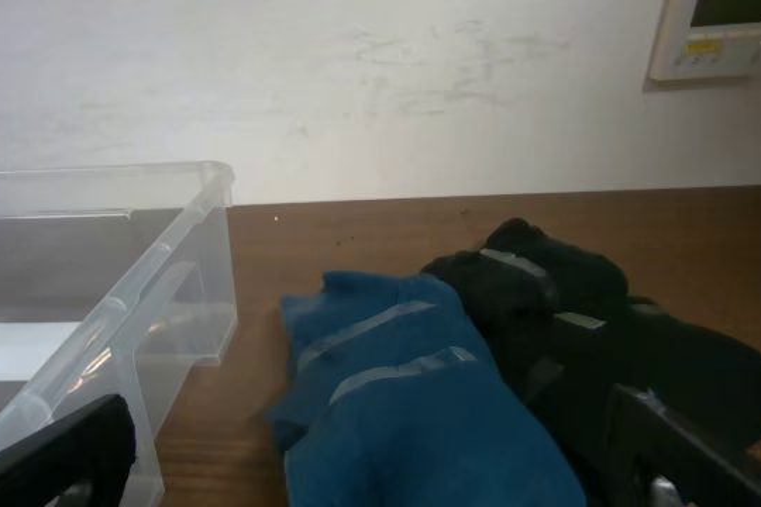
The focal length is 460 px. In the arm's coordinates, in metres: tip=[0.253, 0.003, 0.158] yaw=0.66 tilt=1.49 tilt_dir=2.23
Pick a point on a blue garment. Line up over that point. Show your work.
Blue garment: pixel (405, 427)
Spot straight below the gripper: below the image
Offset right in the image ≈ 0.019 m
Offset up in the image ≈ 0.073 m
Image right, in the arm's axes = (cos(yaw), sin(yaw)) = (cos(0.66), sin(0.66)) = (0.790, 0.613)
Image up, in the arm's axes = (-sin(yaw), cos(yaw)) = (-0.613, 0.790)
Move = offset right × image right + offset up × image up = 0.019 × (0.790, 0.613) + 0.073 × (-0.613, 0.790) = (-0.030, 0.069) m
Target = tip + move = (0.253, 0.003) + (-0.030, 0.069) = (0.223, 0.072) m
Distance to move = √((-0.030)² + 0.069²) = 0.075 m
Already lined up (within 0.02 m)? 0.075 ≥ 0.02, so no
